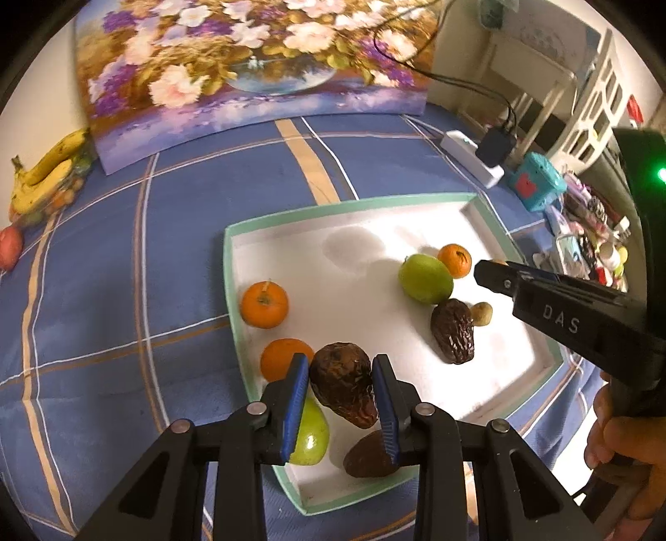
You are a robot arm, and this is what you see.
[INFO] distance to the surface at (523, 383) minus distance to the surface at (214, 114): -7.3 cm
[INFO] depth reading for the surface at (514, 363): 21.2 cm
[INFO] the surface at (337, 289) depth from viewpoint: 21.8 cm
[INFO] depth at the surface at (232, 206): 24.0 cm
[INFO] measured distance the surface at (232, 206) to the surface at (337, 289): 14.2 cm
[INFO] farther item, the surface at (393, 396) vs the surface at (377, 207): the surface at (377, 207)
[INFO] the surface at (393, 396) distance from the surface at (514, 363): 21.4 cm
